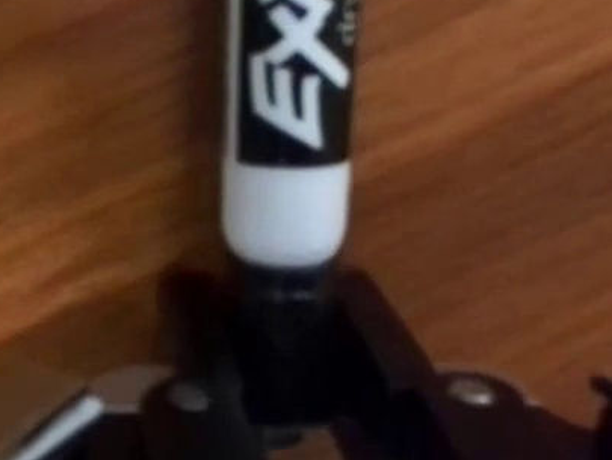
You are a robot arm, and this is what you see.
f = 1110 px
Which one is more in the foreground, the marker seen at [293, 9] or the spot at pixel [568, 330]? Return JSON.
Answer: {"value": "marker seen at [293, 9]"}
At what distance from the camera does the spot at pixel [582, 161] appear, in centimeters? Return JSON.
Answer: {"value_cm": 17.7}
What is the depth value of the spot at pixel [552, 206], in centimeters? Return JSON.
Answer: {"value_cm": 17.8}
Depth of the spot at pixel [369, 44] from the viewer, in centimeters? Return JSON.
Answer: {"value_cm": 16.4}
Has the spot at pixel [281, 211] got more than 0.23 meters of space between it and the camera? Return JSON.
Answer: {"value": false}
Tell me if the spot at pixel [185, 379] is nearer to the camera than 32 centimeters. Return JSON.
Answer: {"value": true}
